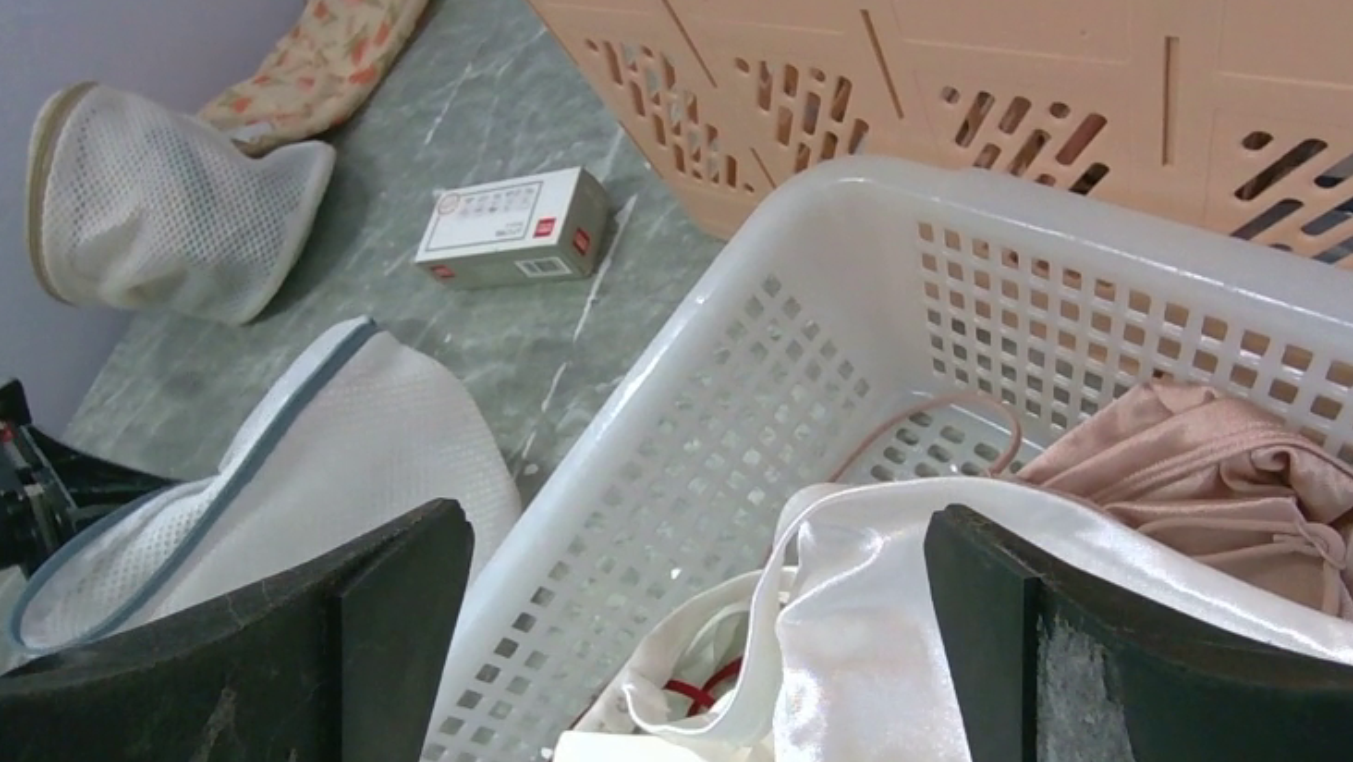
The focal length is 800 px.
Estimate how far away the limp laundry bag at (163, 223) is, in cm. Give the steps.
Real size ≈ 14.0 cm
Opposite edges: (141, 308), (191, 116)
Size in pixels = √((191 − 141)² + (308 − 116)²) = 198 px
Distance = focal length × real size ÷ size in pixels = 800 × 14.0 ÷ 198 = 56.6 cm
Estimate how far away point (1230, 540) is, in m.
0.22
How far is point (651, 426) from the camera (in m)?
0.28
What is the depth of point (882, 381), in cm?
33.2
